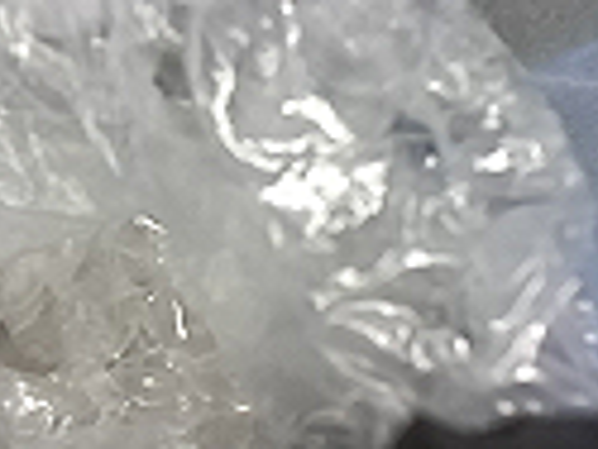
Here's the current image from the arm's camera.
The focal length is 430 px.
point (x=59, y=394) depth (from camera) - 17cm
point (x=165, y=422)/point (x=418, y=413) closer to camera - point (x=418, y=413)
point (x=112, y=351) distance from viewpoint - 18cm
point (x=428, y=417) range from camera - 9cm
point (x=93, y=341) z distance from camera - 18cm
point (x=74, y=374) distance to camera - 18cm
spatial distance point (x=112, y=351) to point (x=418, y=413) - 13cm
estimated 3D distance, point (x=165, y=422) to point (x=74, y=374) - 4cm
